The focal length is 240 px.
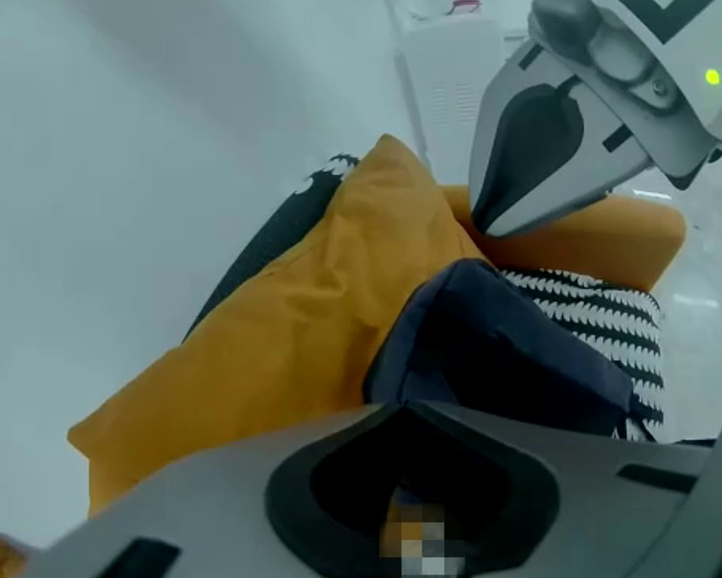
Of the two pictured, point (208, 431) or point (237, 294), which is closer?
point (208, 431)

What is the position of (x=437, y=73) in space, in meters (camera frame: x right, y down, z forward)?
(0.192, -0.605, 0.514)

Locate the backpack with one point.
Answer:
(506, 348)

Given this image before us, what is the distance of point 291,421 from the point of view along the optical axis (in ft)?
0.458

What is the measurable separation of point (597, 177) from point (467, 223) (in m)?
0.360

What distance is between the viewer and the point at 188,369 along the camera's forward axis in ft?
0.446

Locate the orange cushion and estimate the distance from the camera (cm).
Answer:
(283, 331), 16.7 cm

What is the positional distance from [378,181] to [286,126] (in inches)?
7.40

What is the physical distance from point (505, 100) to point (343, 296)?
17.6 centimetres

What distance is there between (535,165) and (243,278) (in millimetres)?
321

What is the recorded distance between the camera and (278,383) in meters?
0.146

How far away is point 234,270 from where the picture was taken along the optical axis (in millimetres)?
308

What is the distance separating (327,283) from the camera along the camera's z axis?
0.205 meters

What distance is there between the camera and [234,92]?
25.8cm

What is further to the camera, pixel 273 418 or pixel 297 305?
pixel 297 305

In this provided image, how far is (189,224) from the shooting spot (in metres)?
0.257

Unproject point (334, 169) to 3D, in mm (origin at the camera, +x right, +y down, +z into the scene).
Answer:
(-50, -206, 391)

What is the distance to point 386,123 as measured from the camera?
1.798 feet

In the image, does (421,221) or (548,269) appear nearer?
(421,221)
